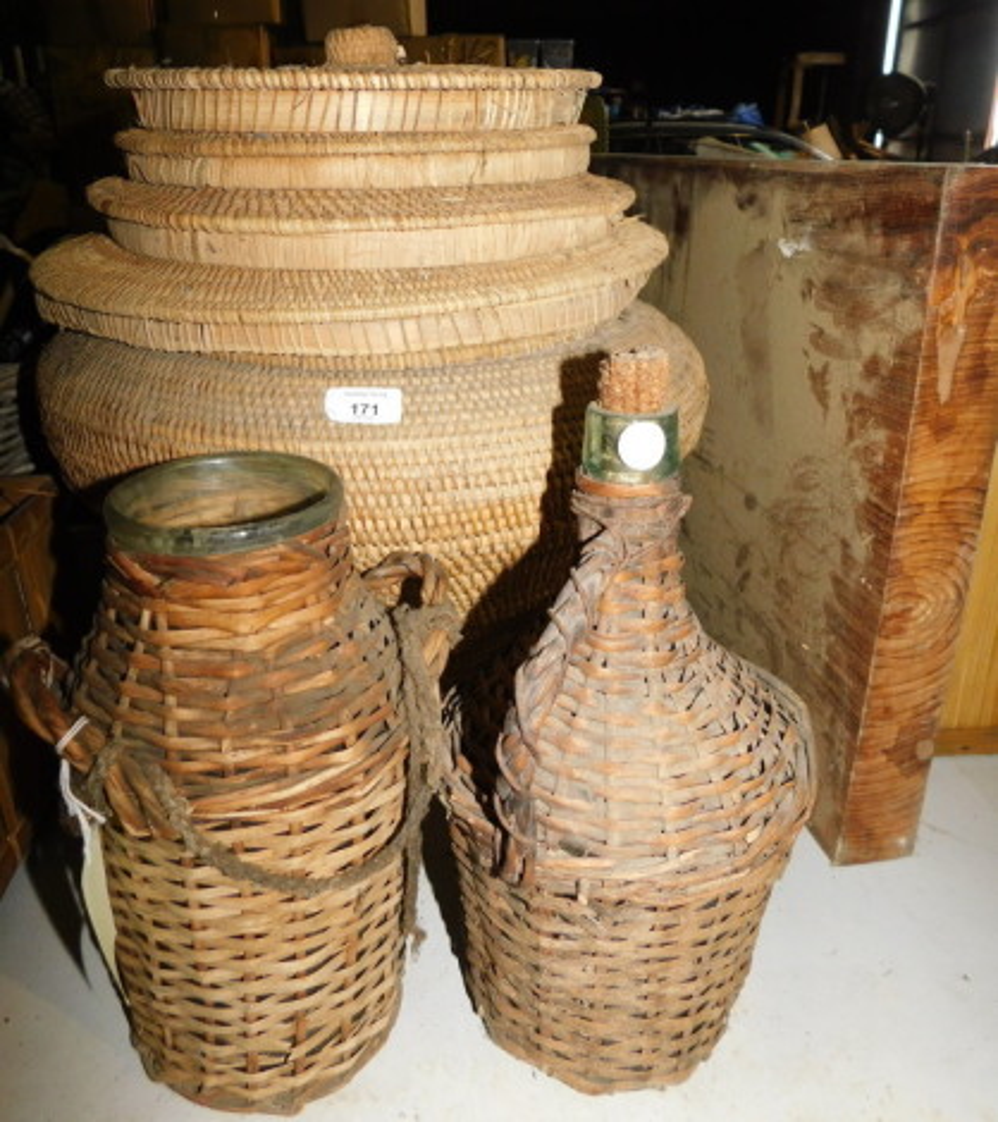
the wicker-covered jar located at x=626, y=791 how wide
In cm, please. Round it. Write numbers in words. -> Twenty-one centimetres
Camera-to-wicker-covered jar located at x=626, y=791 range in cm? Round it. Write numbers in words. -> Eighty-seven centimetres
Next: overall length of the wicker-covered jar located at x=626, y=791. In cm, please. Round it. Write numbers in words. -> Forty-three centimetres
